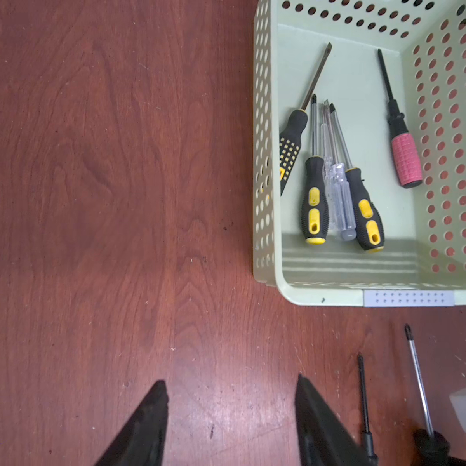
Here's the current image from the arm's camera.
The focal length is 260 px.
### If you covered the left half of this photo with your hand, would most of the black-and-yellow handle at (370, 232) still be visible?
Yes.

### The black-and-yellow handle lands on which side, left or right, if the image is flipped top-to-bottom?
Right.

